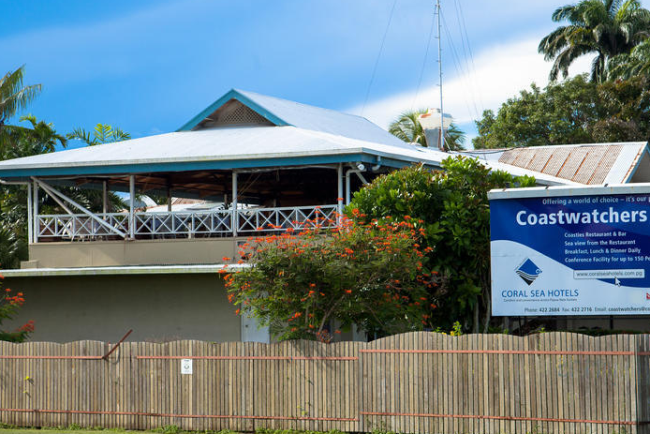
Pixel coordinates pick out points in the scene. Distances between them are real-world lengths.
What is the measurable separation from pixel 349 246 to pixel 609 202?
4.69 m

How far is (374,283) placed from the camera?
1891 cm

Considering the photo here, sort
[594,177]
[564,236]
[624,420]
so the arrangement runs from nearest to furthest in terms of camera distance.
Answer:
[624,420] → [564,236] → [594,177]

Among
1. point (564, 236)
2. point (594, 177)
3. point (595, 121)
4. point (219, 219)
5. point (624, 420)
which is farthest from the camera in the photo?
point (595, 121)

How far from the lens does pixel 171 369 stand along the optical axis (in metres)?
19.2

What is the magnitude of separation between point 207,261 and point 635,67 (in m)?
36.5

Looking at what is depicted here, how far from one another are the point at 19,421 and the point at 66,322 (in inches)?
199

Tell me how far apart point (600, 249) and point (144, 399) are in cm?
874

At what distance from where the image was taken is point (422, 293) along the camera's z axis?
19.8 m

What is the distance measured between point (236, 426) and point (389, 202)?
221 inches

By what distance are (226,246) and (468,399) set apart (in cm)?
871

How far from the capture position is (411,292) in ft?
64.5

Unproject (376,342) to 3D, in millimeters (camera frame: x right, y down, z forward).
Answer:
(882, 2129, 17699)

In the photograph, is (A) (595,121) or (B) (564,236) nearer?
(B) (564,236)

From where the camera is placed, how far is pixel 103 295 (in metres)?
24.9

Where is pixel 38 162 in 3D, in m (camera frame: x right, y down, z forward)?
(-6.93, -1.32, 25.57)

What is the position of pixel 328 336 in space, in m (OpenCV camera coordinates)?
(0.06, 2.18, 18.99)

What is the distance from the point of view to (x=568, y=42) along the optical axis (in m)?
65.3

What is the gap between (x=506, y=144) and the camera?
52285 millimetres

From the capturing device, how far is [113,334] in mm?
24699

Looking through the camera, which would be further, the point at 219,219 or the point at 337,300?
the point at 219,219

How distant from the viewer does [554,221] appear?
1876 centimetres

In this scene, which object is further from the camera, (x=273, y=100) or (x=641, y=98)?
(x=641, y=98)
